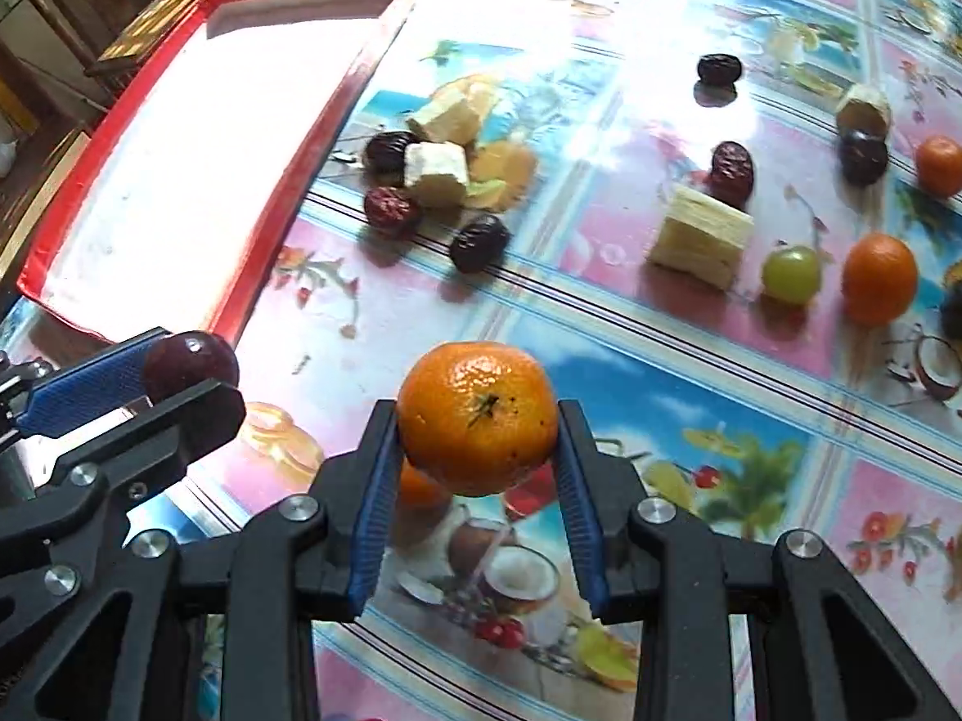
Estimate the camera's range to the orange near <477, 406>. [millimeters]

About 103 mm.

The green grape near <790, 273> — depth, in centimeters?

I'd estimate 16.5 cm.

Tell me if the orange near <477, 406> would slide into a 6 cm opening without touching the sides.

yes

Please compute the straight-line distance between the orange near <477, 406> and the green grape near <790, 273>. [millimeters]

Close to 139 mm.

